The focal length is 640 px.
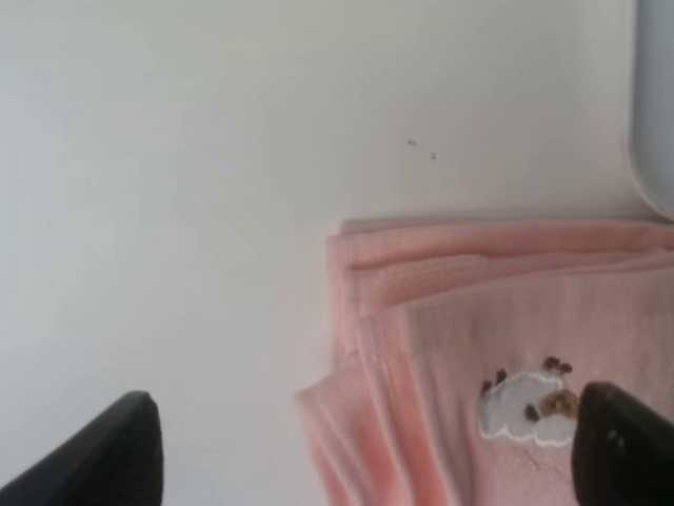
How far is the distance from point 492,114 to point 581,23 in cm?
3.9

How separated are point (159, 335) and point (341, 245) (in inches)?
2.76

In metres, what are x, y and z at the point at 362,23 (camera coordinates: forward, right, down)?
(0.201, 0.008, -0.071)

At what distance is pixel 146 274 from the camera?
0.707 ft

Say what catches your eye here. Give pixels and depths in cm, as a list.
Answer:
- towel (507, 349): 22.2 cm

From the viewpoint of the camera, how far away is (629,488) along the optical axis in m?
0.091

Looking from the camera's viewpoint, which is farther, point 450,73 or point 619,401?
point 450,73

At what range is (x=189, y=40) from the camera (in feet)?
0.648

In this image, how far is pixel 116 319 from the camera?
0.219m

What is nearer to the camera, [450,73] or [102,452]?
[102,452]

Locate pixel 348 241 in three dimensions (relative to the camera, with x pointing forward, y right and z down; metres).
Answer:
(0.218, 0.004, -0.003)

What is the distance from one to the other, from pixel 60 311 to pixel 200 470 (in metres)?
0.076

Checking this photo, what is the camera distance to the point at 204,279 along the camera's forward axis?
0.218 meters

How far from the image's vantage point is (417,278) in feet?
0.721

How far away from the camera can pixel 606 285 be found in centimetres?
22.0

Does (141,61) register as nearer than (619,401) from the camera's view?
No

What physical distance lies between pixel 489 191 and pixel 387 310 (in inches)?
2.09

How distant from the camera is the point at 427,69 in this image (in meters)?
0.206
